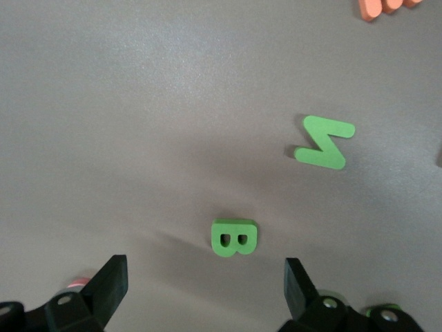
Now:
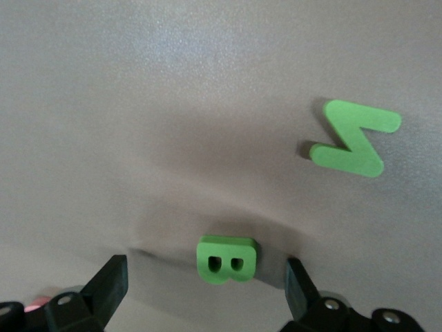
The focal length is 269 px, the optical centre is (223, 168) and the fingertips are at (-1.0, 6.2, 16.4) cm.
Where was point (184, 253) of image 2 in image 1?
[200, 233]
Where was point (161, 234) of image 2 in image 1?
[182, 219]
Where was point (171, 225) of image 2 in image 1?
[189, 213]
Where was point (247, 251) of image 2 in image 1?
[250, 229]
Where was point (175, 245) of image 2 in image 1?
[193, 227]
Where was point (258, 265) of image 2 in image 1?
[258, 240]
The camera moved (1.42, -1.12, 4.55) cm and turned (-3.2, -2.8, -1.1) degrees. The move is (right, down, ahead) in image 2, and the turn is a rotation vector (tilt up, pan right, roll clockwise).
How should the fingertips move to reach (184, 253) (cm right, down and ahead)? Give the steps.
In image 1: (200, 233)
Lens distortion: small
With the camera's turn undone = (200, 233) rotated by (3.2, 2.8, 1.1) degrees = (212, 217)
Shift in y = 217 − 253 = -36 px
Pixels from centre = 217 − 168 = 49 px
Depth = (focal length × move down − pixels from centre × move ahead) ÷ shift = (269 × (-1.12) − 49 × 4.55) ÷ (-36) = (-301.28 − 222.95) ÷ (-36) = -524.23 ÷ (-36) = 14.6 cm
Right of the camera = (x − centre x) × depth ÷ focal length = (184 − 223) × 14.6 ÷ 269 = -2.1 cm
Down from the camera = (y − centre y) × depth ÷ focal length = (253 − 168) × 14.6 ÷ 269 = 4.6 cm
From the fingertips = (right, down, depth) − fingertips = (-2.1, 4.6, 14.6) − (-1.0, 6.2, 16.4) = (-1.1, -1.6, -1.8) cm
Would the fingertips close on that exact spot? maybe
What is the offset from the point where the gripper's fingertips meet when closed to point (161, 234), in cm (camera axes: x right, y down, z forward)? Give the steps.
In image 1: (182, 219)
Lens distortion: small
With the camera's turn undone = (182, 219) rotated by (3.2, 2.8, 1.1) degrees = (195, 203)
Shift in x = 195 − 161 = 34 px
Pixels from centre = 195 − 223 = -28 px
Depth = (focal length × move right − pixels from centre × move ahead) ÷ shift = (269 × 1.42 − (-28) × 4.55) ÷ 34 = (381.98 − (-127.4)) ÷ 34 = 509.38 ÷ 34 = 15.0 cm
Right of the camera = (x − centre x) × depth ÷ focal length = (161 − 223) × 15.0 ÷ 269 = -3.5 cm
Down from the camera = (y − centre y) × depth ÷ focal length = (234 − 168) × 15.0 ÷ 269 = 3.7 cm
From the fingertips = (right, down, depth) − fingertips = (-3.5, 3.7, 15.0) − (-1.0, 6.2, 16.4) = (-2.5, -2.5, -1.4) cm
Would the fingertips close on that exact spot? no
